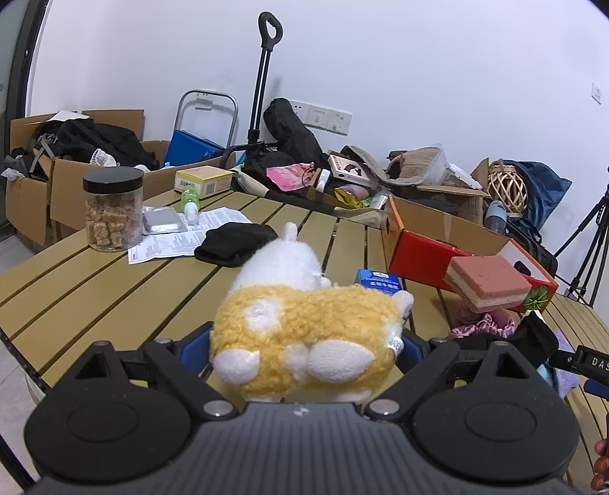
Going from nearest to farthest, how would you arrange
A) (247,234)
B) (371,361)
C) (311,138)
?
(371,361) < (247,234) < (311,138)

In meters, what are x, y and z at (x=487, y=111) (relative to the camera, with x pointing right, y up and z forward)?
(0.738, 0.574, 0.855)

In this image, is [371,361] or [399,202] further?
[399,202]

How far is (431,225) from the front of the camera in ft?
1.880

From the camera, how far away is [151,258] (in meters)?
0.307

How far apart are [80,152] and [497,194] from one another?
54.96 inches

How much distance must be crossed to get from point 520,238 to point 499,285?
47.2 cm

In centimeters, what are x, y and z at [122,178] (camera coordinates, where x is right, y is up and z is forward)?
(-21.6, 9.2, 28.2)

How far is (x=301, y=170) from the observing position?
80.6 cm

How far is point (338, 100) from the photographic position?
979 mm

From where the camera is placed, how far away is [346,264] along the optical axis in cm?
40.3

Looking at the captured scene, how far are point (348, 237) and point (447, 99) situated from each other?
83.9 cm

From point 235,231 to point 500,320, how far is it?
1.104 feet

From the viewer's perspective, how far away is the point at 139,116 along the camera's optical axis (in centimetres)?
108.6

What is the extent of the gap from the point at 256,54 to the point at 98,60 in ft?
3.374

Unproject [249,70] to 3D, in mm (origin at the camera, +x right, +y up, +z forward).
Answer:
(-217, 758, 978)

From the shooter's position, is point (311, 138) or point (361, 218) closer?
point (361, 218)

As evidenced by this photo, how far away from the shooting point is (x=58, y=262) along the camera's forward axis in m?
0.250

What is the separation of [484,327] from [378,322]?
0.215 metres

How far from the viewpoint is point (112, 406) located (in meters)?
0.050

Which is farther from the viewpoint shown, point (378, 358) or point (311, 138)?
point (311, 138)

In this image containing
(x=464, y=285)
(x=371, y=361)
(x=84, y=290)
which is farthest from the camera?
(x=464, y=285)

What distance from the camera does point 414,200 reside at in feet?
2.050
